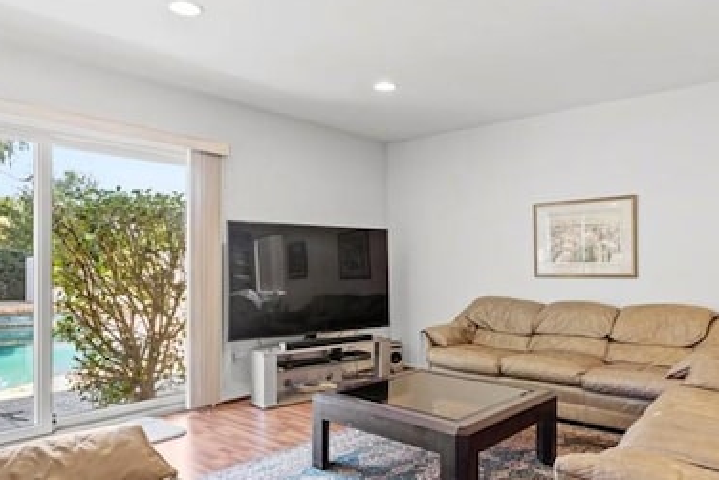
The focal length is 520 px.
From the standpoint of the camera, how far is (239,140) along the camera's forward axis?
179 inches

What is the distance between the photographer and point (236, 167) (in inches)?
178

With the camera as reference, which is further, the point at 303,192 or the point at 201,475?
the point at 303,192

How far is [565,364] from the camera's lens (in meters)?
3.56

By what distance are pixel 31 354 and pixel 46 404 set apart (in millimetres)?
354

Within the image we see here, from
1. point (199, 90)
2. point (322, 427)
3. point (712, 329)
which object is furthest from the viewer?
point (199, 90)

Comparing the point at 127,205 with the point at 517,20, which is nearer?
the point at 517,20

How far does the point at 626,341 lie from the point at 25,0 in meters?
4.34

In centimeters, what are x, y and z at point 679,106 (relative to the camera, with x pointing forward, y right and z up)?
(398, 249, 103)

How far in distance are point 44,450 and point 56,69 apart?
9.05 feet

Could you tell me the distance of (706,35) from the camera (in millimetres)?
3057

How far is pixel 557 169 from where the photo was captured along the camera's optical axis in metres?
4.62

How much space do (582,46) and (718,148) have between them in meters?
1.48

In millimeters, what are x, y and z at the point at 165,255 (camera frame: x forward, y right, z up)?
(4263, -1546, -137)

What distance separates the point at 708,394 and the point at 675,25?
2050 mm

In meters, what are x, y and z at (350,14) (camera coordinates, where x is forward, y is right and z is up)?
(2.90, -0.04, 1.21)

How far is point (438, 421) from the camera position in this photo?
240 cm

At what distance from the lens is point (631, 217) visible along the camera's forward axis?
417cm

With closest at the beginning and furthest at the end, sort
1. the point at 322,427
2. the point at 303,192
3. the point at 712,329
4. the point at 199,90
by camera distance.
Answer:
the point at 322,427 → the point at 712,329 → the point at 199,90 → the point at 303,192

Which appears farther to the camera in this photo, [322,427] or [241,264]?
[241,264]

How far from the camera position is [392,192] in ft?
19.3

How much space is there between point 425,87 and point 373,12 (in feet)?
4.08

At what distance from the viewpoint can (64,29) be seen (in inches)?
124
